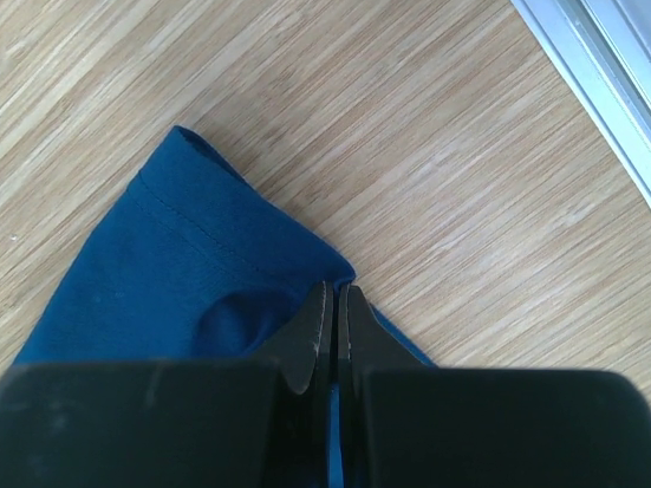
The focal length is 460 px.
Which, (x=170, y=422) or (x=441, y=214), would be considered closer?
(x=170, y=422)

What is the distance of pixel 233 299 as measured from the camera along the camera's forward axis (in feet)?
0.510

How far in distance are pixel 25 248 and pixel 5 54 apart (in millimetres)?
64

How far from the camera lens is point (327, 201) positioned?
0.503 ft

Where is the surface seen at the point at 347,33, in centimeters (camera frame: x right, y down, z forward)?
(0.7, -6.4, 14.0)

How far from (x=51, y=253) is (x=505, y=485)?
0.574 ft

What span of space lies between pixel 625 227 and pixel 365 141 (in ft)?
0.296

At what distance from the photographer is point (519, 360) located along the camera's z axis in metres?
0.162

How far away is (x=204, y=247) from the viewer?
150 mm

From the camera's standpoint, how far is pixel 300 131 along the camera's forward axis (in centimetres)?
14.8

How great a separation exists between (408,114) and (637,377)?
12.4 cm

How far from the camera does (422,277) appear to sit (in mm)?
157

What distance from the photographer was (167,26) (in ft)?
0.472

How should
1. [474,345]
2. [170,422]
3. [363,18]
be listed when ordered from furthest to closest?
1. [474,345]
2. [363,18]
3. [170,422]

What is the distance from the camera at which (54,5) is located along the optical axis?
5.71 inches

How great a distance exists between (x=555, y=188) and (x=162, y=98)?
0.130 m

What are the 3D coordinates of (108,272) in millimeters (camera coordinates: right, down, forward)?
(-73, 9, 157)

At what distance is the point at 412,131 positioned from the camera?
14.5cm

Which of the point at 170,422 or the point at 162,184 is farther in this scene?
the point at 162,184

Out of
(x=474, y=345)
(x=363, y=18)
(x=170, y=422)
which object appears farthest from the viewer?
(x=474, y=345)

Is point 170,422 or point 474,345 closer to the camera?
point 170,422

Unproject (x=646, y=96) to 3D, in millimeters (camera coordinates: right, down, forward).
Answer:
(129, -59, 178)

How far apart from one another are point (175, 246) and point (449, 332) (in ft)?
0.320
